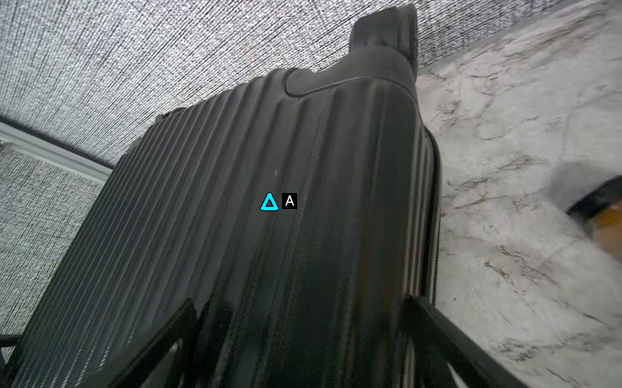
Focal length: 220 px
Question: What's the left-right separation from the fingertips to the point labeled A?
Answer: 2 cm to the left

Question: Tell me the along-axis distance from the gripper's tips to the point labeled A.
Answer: roughly 3 cm

